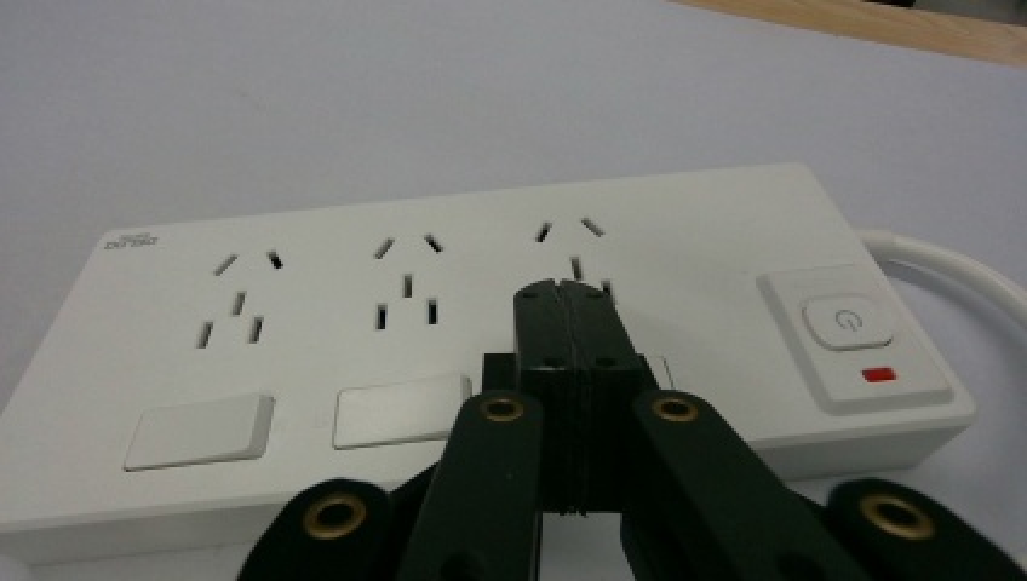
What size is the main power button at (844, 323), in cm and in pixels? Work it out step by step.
Physical size ≈ 1.9 cm
Edge pixels: (807, 323), (892, 323)
Size in the image = 892 - 807 = 85 px
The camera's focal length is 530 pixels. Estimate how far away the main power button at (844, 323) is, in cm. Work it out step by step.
Distance = focal length · physical size / size in the image = 530 · 1.9 / 85 = 11.8 cm
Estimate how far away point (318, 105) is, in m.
0.233
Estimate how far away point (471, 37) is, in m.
0.265
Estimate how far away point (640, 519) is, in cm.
6.9
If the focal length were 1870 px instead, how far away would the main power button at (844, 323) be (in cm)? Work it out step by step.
Distance = focal length · physical size / size in the image = 1870 · 1.9 / 85 = 41.8 cm
